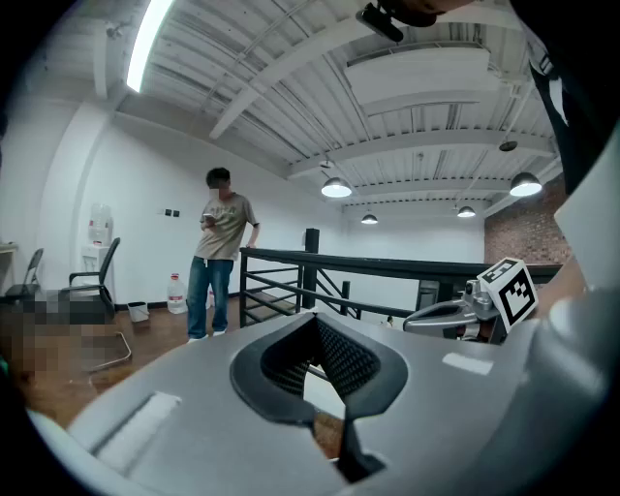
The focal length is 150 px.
- From this vantage point, how far off is pixel column 342, row 240?
- roughly 537 cm
- Distance of the person at column 220, row 253 from the lens?
- roughly 123 cm
- Estimate the camera's range to pixel column 305, row 207.
- roughly 357 cm
